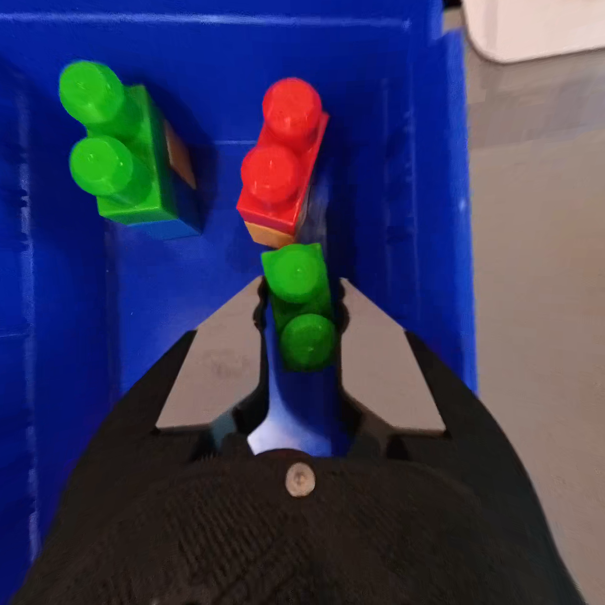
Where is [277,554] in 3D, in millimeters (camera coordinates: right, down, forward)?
(-4, 40, 41)

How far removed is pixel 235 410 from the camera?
0.220ft

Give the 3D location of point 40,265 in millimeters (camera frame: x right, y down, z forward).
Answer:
(-146, -21, 141)

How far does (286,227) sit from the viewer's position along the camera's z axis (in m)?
0.136

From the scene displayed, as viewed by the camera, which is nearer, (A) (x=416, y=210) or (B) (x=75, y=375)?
(A) (x=416, y=210)

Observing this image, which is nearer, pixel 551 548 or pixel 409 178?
pixel 551 548

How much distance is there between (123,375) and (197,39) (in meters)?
0.205

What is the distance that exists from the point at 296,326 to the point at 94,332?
16.0 centimetres

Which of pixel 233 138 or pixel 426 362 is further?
pixel 233 138

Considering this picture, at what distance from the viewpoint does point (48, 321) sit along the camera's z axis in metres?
0.145

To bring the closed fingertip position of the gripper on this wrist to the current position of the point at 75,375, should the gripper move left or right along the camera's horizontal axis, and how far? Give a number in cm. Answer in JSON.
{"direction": "left", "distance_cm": 14.3}

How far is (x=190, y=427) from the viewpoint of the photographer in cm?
6.3

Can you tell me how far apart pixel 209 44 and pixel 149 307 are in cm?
15.8

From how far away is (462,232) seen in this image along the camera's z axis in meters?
0.090

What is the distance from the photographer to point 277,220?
131 millimetres

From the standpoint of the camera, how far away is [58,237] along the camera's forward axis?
15.1 cm

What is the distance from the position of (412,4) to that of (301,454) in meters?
0.257

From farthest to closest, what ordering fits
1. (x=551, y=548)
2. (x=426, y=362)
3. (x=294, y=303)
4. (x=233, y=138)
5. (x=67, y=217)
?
(x=233, y=138), (x=67, y=217), (x=294, y=303), (x=426, y=362), (x=551, y=548)

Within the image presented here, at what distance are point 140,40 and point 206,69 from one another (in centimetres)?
3.0

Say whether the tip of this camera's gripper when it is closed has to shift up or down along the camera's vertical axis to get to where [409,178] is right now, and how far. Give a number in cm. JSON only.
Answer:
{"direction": "up", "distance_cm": 4.3}

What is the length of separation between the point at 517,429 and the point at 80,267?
1.089ft

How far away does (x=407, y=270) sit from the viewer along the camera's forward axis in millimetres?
122

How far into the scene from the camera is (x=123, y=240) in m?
0.186

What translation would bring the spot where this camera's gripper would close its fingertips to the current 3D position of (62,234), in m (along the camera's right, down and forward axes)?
(-0.145, -0.027, 0.001)

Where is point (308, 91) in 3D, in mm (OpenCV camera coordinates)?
(2, -93, 112)

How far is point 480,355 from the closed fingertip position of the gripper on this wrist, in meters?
0.152

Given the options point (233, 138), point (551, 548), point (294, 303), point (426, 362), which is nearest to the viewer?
point (551, 548)
